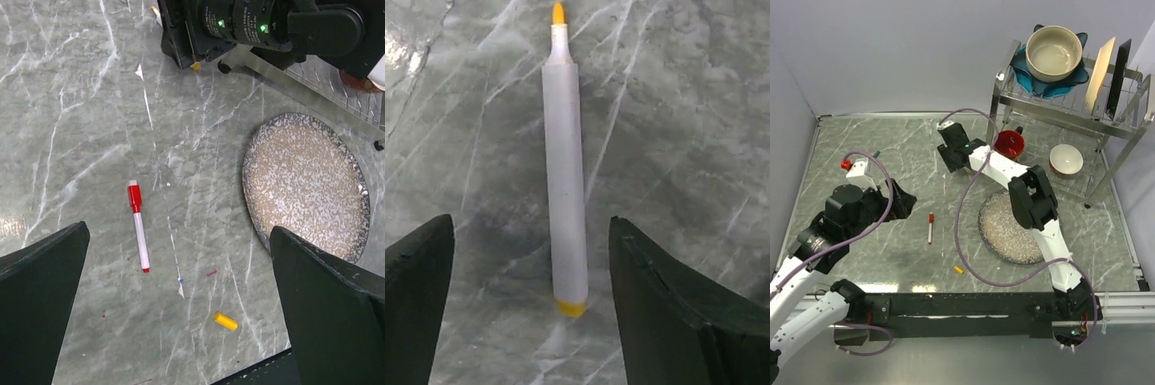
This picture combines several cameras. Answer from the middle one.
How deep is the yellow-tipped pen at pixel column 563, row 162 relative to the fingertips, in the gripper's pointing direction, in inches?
That'd be 1.2 inches.
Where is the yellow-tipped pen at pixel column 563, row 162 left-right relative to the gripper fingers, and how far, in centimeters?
1.2 centimeters to the right.
